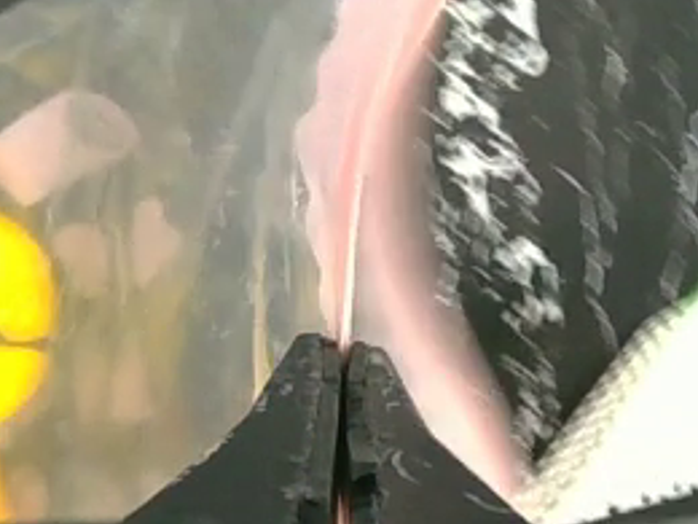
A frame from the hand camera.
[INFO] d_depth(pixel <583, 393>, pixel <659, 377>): 7.6 cm
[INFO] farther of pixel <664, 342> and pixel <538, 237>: pixel <538, 237>
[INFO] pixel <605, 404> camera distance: 45.8 cm
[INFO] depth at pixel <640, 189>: 56.0 cm
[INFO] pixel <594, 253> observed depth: 53.8 cm
